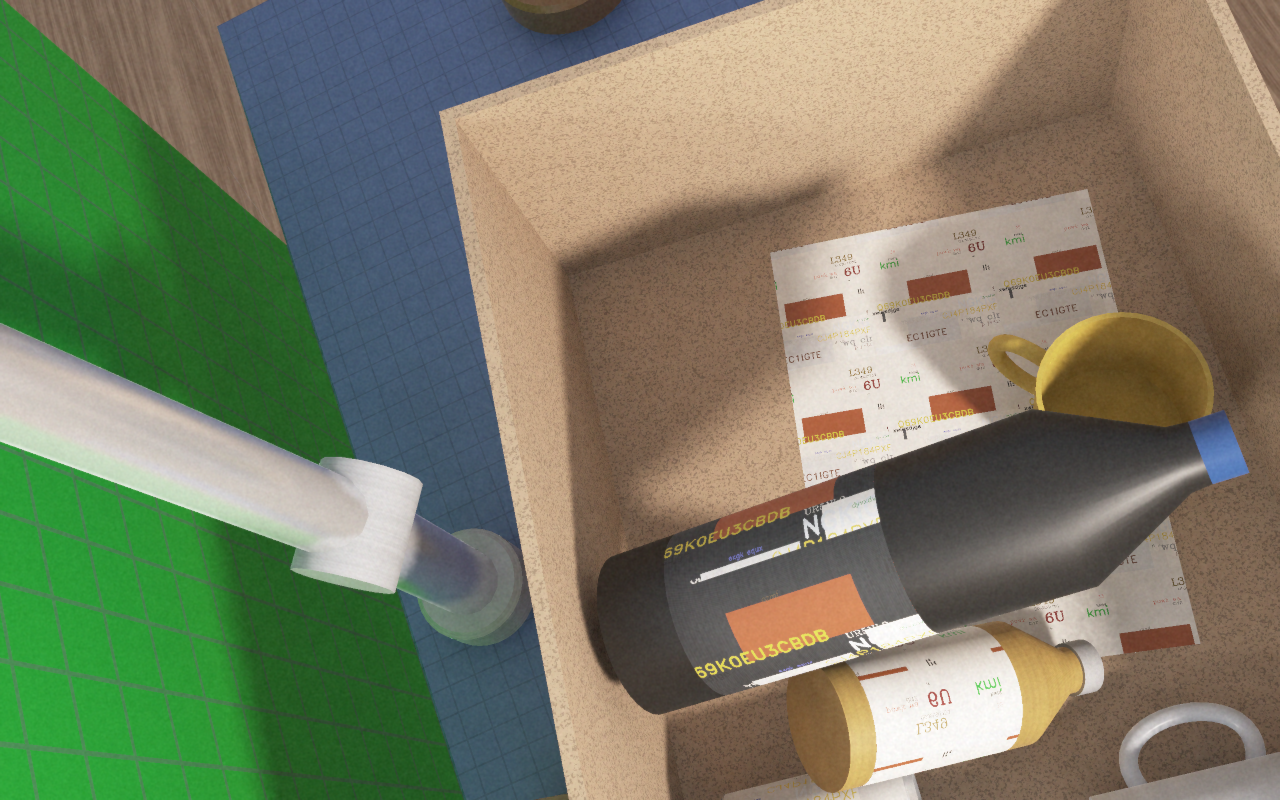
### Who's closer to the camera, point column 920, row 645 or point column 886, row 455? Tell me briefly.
Should be point column 920, row 645.

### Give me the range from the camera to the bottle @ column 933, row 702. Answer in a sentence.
The bottle @ column 933, row 702 sits about 0.669 m away.

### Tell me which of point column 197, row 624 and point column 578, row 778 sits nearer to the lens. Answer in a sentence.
It looks like point column 578, row 778 is nearer.

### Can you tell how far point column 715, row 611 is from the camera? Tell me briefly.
0.638 m or so.

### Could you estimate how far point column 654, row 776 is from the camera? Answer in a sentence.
That's 0.732 m.

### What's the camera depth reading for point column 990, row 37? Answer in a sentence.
I'd estimate 0.763 m.

